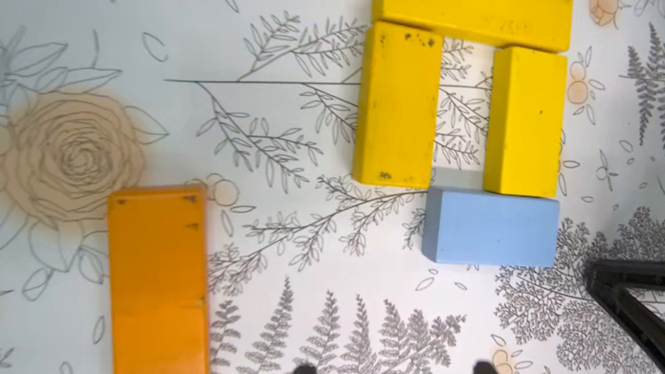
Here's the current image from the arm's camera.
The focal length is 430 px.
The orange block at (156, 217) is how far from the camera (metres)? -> 0.14 metres
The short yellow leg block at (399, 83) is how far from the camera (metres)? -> 0.17 metres
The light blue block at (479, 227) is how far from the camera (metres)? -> 0.18 metres
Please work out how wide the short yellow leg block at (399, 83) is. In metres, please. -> 0.03 metres
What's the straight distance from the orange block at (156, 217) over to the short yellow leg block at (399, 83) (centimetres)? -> 10 centimetres
